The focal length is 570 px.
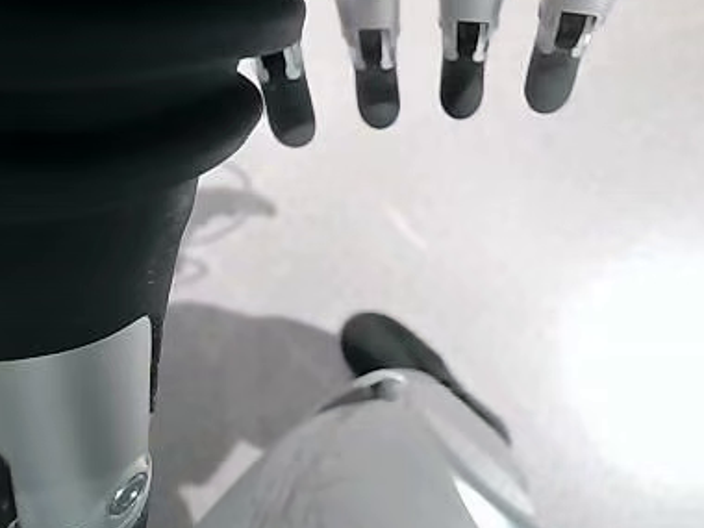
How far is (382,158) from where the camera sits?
23.98 inches

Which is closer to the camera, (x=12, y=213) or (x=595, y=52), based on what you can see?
(x=12, y=213)

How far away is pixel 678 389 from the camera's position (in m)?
0.533

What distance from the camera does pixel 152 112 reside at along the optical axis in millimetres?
68

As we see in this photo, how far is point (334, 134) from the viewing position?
0.622m

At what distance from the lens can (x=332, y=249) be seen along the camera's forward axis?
62.1 cm

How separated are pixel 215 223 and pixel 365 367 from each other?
230 millimetres

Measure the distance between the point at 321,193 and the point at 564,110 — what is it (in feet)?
0.905

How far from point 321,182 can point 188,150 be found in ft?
1.834

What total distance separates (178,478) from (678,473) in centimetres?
50.8

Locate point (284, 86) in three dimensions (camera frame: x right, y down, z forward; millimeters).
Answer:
(-19, -50, 159)

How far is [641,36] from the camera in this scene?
1.765ft

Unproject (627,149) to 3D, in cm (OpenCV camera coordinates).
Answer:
(28.3, -11.6, 54.5)

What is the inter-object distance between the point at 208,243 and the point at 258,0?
0.605m

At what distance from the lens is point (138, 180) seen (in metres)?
0.070

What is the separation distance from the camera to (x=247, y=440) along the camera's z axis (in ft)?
2.105

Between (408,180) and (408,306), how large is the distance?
134mm

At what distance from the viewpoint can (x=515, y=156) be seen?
574 mm

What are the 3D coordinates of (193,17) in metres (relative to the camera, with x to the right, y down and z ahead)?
(-0.017, -0.026, 0.061)

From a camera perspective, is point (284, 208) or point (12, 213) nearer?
point (12, 213)
